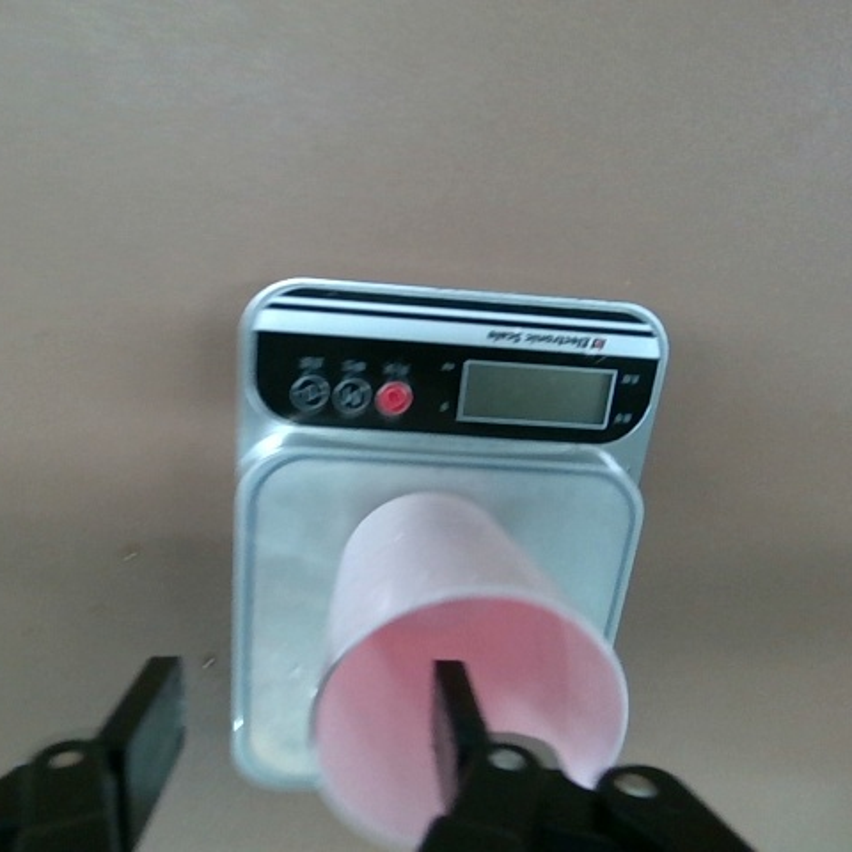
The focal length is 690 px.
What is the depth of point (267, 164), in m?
0.234
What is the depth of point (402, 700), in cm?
19.5
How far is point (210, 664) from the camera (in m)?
0.304
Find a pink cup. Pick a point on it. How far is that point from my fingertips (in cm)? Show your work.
Where the fingertips would meet: pixel (306, 693), depth ~ 16.4 cm
Pink cup: pixel (437, 584), depth ~ 17.9 cm
Ahead = object depth - fingertip depth = 17.9 - 16.4 = 1.5 cm
Right of the fingertips ~ 3.3 cm
Down from the fingertips ~ -2.3 cm
Straight-line distance = sqrt(ahead**2 + right**2 + down**2) = sqrt(1.5**2 + 3.3**2 + (-2.3)**2) = 4.3 cm
